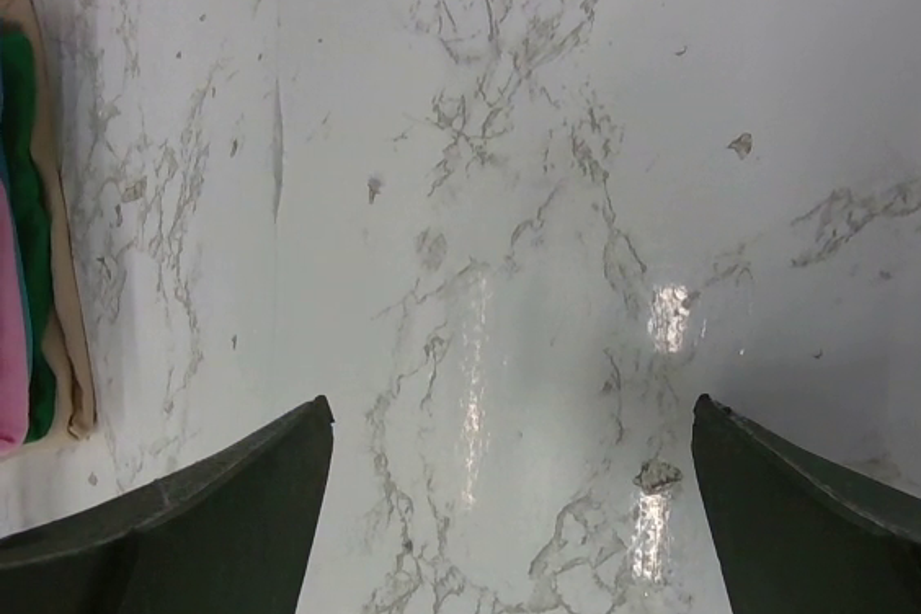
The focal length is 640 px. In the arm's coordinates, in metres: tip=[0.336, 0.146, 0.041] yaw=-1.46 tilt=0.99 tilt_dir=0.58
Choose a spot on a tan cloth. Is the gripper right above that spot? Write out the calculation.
Tan cloth: pixel (67, 356)
Spot straight below the gripper: (575, 403)
Error right in the image ≈ -0.316 m
Error up in the image ≈ 0.003 m
Image right, in the arm's axes = (cos(yaw), sin(yaw)) = (cos(-1.46), sin(-1.46)) = (0.111, -0.994)
Image up, in the arm's axes = (-sin(yaw), cos(yaw)) = (0.994, 0.111)
Move = error right × image right + error up × image up = -0.316 × (0.111, -0.994) + 0.003 × (0.994, 0.111) = (-0.032, 0.314) m
New position = tip + move = (0.336, 0.146) + (-0.032, 0.314) = (0.304, 0.460) m
Distance to move = √((-0.032)² + 0.314²) = 0.316 m
Lined up (within 0.02 m)? 0.316 ≥ 0.02, so no
